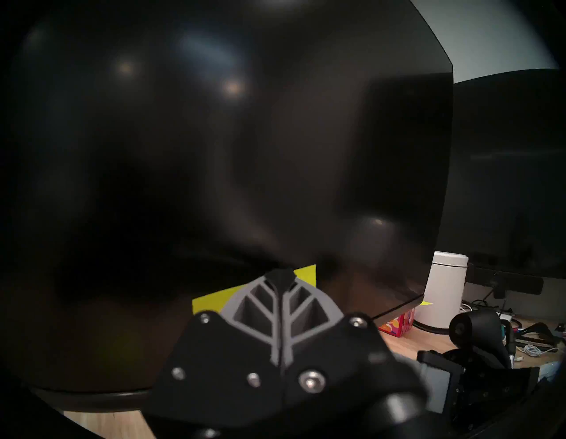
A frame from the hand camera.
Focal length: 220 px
the spot at pixel (130,96) camera range: 7.6 cm
closest between the spot at pixel (446,335) and the spot at pixel (407,352): the spot at pixel (407,352)
the spot at pixel (311,292) depth (from camera): 9.2 cm
the spot at pixel (130,96) to the spot at pixel (311,292) dist: 11.1 cm
the spot at pixel (191,131) camera range: 9.2 cm
